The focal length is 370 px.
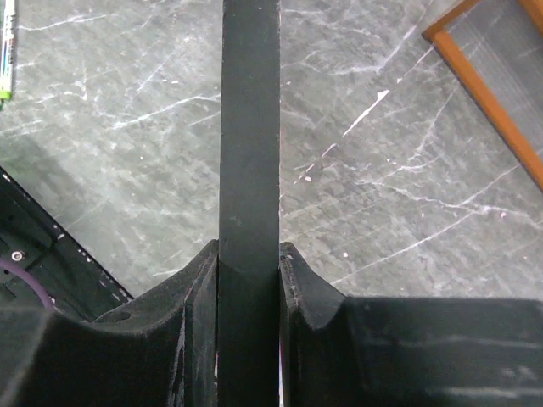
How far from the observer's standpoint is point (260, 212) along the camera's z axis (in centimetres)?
12.5

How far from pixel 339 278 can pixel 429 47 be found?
362 mm

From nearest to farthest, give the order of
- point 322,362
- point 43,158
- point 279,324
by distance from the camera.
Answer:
point 322,362 < point 279,324 < point 43,158

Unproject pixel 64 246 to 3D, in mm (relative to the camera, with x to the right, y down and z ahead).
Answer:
(-233, 48, 409)

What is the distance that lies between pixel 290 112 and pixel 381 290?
0.885 feet

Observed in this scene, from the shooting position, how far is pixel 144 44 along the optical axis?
1.445ft

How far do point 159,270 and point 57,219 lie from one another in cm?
12.8

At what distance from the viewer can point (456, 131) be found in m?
0.544

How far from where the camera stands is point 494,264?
1.810 feet

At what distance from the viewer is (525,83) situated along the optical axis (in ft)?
1.892

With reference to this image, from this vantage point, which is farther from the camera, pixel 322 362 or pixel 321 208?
pixel 321 208

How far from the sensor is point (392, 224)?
0.512 m

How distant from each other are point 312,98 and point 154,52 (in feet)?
0.679

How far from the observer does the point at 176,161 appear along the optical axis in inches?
17.49

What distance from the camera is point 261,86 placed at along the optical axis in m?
0.128

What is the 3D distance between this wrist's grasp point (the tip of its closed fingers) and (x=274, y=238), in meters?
0.027

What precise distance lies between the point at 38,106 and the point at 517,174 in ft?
2.185

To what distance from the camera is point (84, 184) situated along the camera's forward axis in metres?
0.419

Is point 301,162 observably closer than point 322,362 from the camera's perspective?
No

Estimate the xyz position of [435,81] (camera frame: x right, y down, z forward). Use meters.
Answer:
(0.240, -0.178, 0.539)

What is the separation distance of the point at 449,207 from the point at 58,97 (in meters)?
0.532

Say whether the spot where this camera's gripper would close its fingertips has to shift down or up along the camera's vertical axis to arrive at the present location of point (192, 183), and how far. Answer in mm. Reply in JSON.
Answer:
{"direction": "up", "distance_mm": 42}

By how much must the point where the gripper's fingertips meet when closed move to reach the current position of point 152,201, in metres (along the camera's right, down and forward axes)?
(-0.134, -0.020, 0.286)

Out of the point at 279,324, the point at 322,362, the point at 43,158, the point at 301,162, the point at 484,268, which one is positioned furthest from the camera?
the point at 484,268

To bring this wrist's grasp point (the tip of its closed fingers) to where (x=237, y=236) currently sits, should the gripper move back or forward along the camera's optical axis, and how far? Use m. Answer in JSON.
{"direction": "back", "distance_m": 0.025}

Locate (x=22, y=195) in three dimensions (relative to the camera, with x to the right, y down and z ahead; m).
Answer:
(-0.275, -0.009, 0.400)

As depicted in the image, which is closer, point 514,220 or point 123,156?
point 123,156
